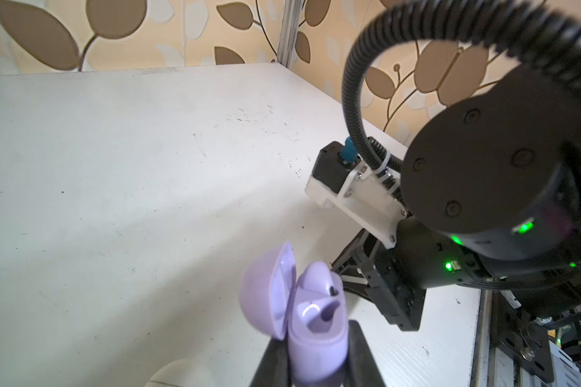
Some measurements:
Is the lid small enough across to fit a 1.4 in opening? yes
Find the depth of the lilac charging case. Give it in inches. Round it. approx. 3 in
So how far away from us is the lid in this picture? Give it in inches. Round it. approx. 3 in
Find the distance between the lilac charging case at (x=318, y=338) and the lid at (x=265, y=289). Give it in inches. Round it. approx. 1 in
